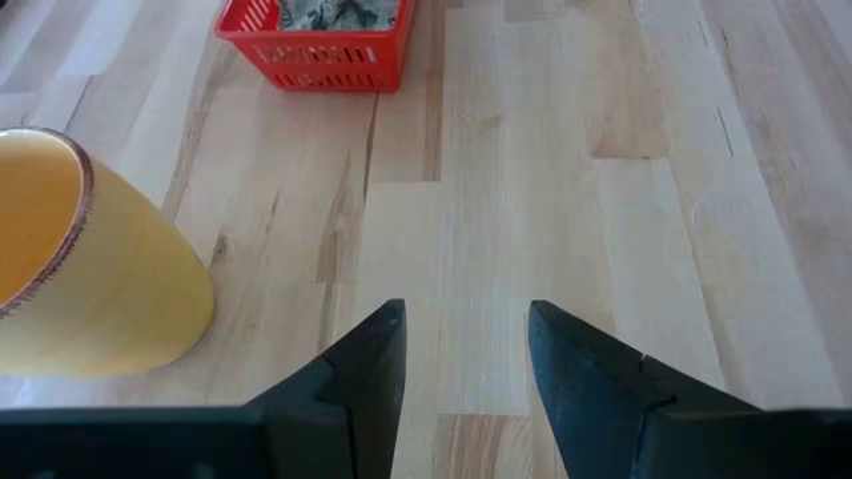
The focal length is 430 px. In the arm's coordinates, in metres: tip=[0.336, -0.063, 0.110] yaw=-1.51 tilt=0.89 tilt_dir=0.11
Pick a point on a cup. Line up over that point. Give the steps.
Cup: at (108, 288)
Going straight down, the gripper lands at: (467, 400)
Gap right in the picture ≈ -0.128 m
Gap up in the picture ≈ 0.025 m
Picture right, in the arm's axes = (cos(yaw), sin(yaw)) = (cos(-1.51), sin(-1.51)) = (0.061, -0.998)
Picture up, in the arm's axes = (-sin(yaw), cos(yaw)) = (0.998, 0.061)
Move = gap right × picture right + gap up × picture up = -0.128 × (0.061, -0.998) + 0.025 × (0.998, 0.061) = (0.017, 0.129) m
Target = tip + move = (0.336, -0.063) + (0.017, 0.129) = (0.353, 0.066) m
Length of the move = √(0.017² + 0.129²) = 0.130 m
Already lined up (within 0.02 m)? 0.130 ≥ 0.02, so no
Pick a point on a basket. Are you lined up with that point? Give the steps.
Basket: at (309, 60)
Going straight down, the gripper lands at: (467, 400)
Gap right in the picture ≈ -0.087 m
Gap up in the picture ≈ 0.190 m
Picture right, in the arm's axes = (cos(yaw), sin(yaw)) = (cos(-1.51), sin(-1.51)) = (0.061, -0.998)
Picture up, in the arm's axes = (-sin(yaw), cos(yaw)) = (0.998, 0.061)
Move = gap right × picture right + gap up × picture up = -0.087 × (0.061, -0.998) + 0.190 × (0.998, 0.061) = (0.184, 0.098) m
Target = tip + move = (0.336, -0.063) + (0.184, 0.098) = (0.520, 0.035) m
Length of the move = √(0.184² + 0.098²) = 0.208 m
Lined up (within 0.02 m)? 0.208 ≥ 0.02, so no
